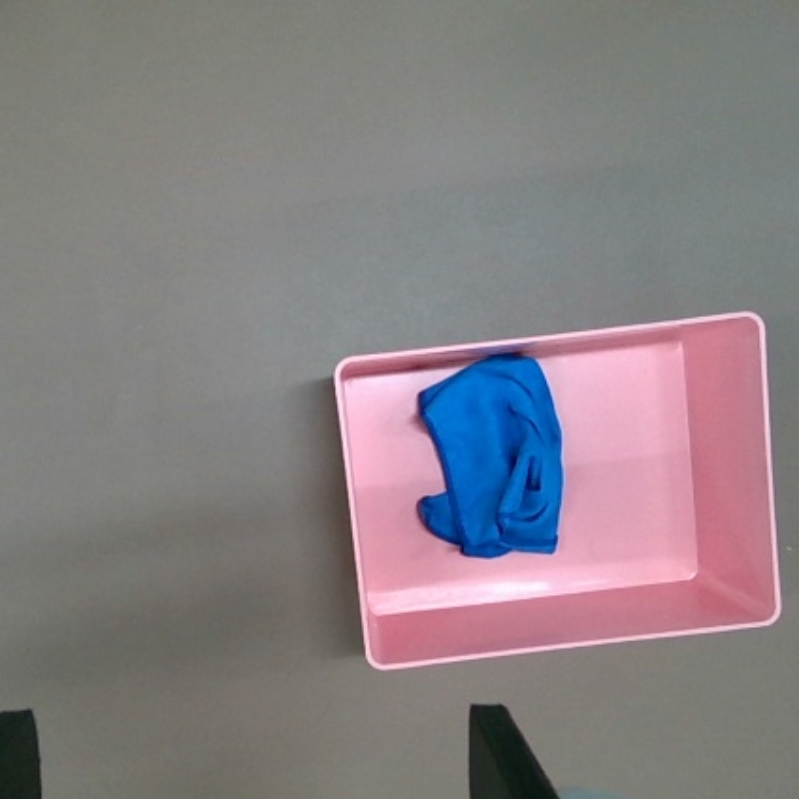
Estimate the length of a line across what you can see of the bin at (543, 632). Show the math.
Real size ≈ 33.2 cm
Edge pixels: (352, 515), (771, 468)
Apparent size = √((771 − 352)² + (515 − 468)²) = 422 px
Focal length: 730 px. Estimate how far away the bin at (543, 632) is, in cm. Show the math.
Depth = focal length × real size / apparent size = 730 × 33.2 / 422 = 57.4 cm
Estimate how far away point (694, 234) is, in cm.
62.6
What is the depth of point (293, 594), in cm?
65.9
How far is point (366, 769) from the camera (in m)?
0.67
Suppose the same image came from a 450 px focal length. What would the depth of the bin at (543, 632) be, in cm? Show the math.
Depth = focal length × real size / apparent size = 450 × 33.2 / 422 = 35.4 cm
